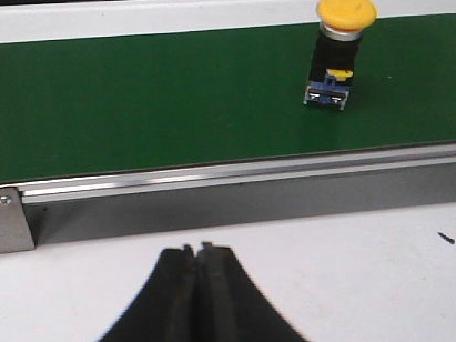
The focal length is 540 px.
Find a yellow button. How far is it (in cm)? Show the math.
Position in the image: (347, 11)
Opposite edges: (317, 11), (376, 11)
Span in the image = 376 − 317 = 59 px
Actual span ≈ 3.7 cm
Distance from the camera = focal length × actual span ÷ span in the image = 540 × 3.7 ÷ 59 = 33.9 cm
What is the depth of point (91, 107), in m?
0.386
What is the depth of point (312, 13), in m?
0.596
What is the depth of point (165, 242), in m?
0.394
